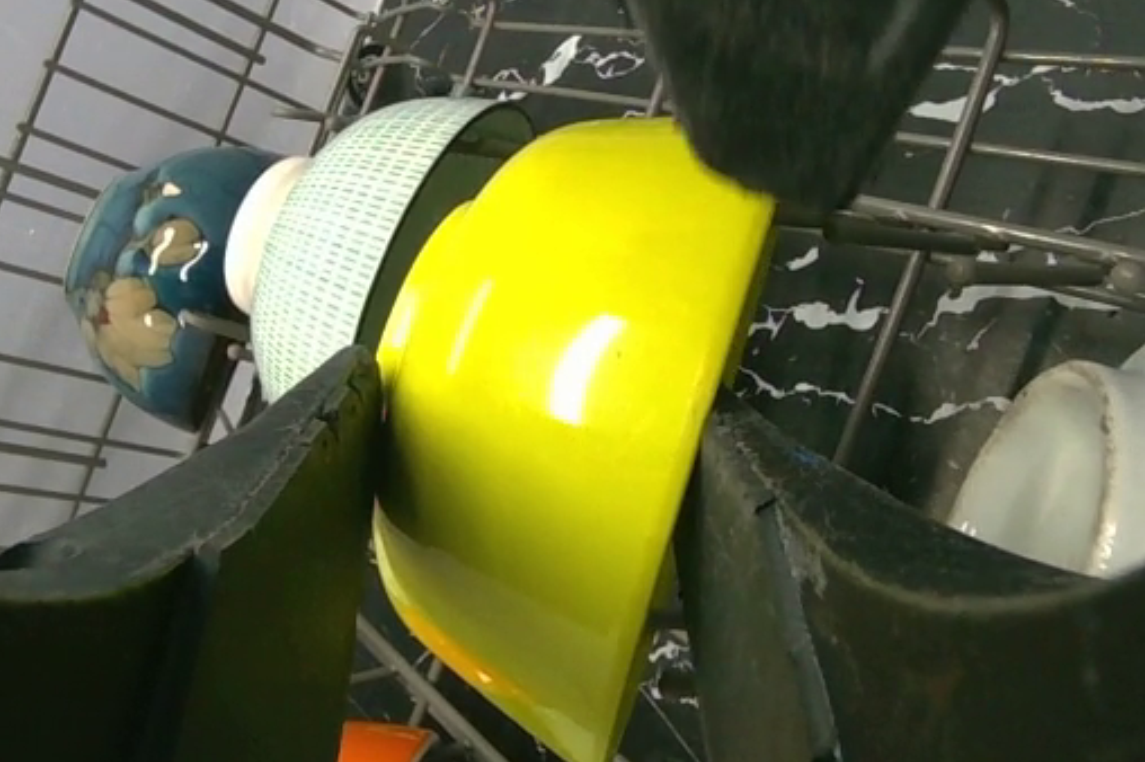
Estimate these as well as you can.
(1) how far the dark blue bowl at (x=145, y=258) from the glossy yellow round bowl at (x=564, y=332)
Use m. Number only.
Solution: 0.278
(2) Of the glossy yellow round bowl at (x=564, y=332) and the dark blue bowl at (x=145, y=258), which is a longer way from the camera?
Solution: dark blue bowl
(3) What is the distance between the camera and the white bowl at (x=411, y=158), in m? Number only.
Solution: 0.226
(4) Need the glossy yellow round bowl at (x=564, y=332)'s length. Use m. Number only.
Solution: 0.086
